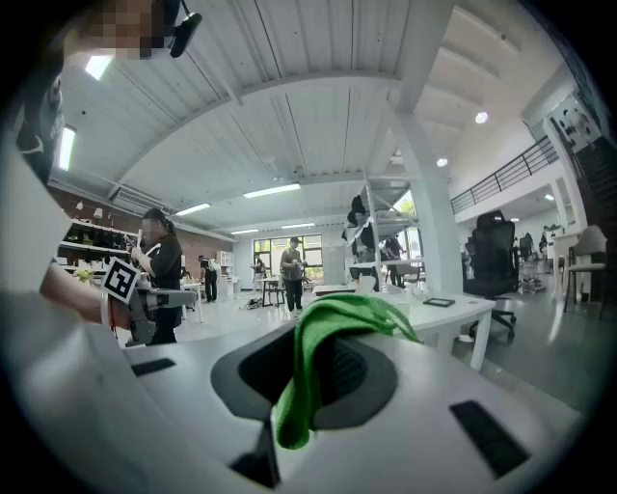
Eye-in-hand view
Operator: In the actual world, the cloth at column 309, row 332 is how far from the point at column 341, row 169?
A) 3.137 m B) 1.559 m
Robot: A
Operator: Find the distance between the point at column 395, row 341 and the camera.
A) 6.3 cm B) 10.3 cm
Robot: A
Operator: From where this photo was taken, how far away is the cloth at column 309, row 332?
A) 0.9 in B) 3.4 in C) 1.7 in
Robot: B
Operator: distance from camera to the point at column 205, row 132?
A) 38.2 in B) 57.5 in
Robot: B
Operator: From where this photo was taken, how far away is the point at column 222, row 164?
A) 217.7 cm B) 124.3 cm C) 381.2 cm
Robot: A
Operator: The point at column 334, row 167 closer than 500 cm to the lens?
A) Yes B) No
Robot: A
